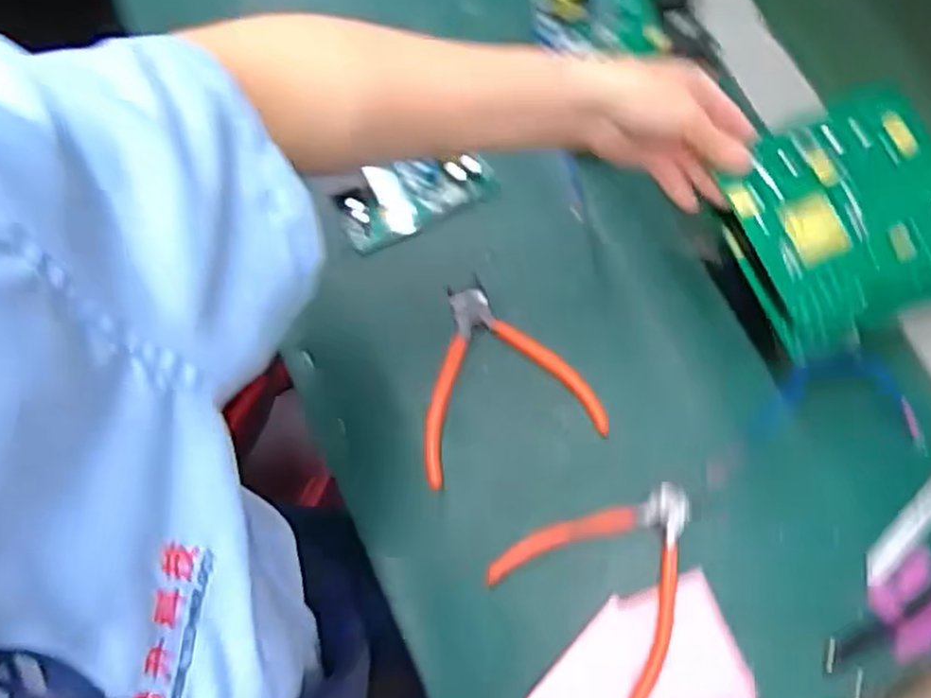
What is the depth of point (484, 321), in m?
0.507
